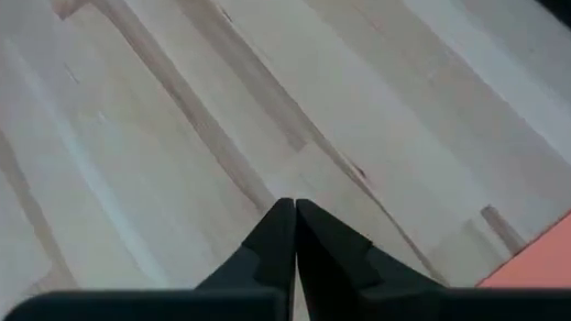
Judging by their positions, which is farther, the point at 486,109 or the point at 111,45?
the point at 111,45

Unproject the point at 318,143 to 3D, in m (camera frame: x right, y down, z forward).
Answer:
(0.018, -0.010, 0.205)

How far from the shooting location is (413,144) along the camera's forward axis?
200 millimetres

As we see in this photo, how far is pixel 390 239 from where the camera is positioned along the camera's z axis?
0.192 m

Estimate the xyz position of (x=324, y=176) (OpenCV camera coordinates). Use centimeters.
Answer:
(2.1, 0.9, 20.2)

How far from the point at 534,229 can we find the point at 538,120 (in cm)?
5.7

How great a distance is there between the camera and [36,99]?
22.8cm

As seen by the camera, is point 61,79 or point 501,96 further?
point 61,79

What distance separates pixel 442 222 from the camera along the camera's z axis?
19.1 cm

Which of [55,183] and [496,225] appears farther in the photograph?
[55,183]

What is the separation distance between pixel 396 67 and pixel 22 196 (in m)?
0.243

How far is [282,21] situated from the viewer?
0.221 metres

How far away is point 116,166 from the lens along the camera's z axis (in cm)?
21.4

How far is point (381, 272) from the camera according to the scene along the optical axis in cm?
6.5

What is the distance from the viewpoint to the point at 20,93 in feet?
0.754

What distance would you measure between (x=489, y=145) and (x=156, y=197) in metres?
0.187

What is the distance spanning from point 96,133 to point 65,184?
0.037 meters

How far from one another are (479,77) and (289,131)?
10.8 cm

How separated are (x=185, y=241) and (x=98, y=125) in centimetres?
9.4

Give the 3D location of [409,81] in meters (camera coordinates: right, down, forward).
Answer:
(0.070, -0.044, 0.207)

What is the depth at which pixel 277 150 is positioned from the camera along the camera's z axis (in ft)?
0.679
